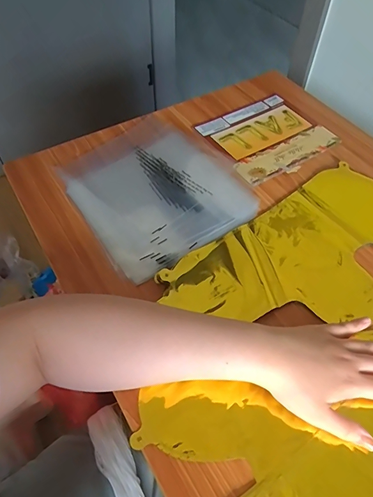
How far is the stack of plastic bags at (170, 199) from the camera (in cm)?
54.3
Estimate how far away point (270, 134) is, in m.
0.620
